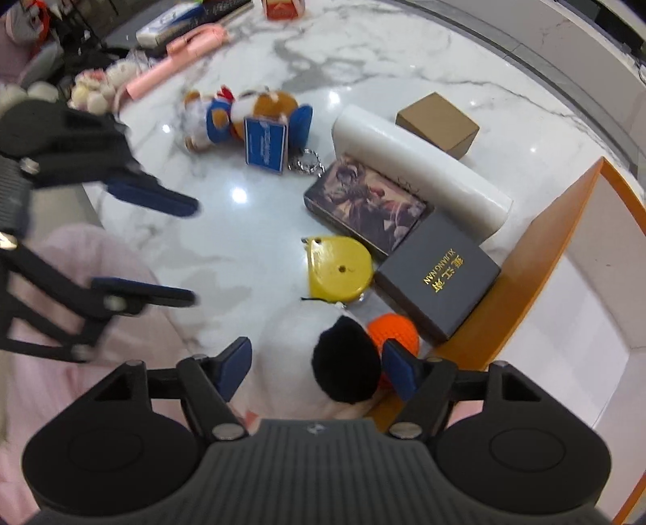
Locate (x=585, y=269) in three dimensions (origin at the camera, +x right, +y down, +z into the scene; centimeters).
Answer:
(24.2, -0.5, 20.5)

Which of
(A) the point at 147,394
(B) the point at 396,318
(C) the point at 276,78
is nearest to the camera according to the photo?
(A) the point at 147,394

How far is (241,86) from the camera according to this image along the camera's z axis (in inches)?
11.89

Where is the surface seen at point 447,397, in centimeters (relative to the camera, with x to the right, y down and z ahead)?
(3.3, 3.3, 7.2)

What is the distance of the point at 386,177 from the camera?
231 mm

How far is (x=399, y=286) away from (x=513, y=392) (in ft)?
0.434

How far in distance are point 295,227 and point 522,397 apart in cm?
20.5

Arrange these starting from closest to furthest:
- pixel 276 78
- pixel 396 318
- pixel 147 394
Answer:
pixel 147 394 < pixel 396 318 < pixel 276 78

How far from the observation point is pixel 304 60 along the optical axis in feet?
1.014

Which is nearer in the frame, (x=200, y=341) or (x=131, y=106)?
(x=200, y=341)

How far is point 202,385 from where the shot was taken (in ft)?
0.244

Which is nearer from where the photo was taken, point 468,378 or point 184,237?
point 468,378

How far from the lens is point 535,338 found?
20.3 centimetres

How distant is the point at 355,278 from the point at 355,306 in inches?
0.94

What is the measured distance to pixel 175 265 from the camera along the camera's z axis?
24.9cm

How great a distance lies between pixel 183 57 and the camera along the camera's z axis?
34.1 cm

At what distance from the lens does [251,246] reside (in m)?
0.241

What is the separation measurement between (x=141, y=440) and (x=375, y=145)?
0.760ft

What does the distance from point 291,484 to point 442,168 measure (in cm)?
21.4

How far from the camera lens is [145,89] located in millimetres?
340

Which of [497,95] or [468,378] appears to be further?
[497,95]

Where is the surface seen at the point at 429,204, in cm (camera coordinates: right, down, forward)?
(8.0, -5.4, 22.0)

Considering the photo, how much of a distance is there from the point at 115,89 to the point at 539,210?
24.08 inches
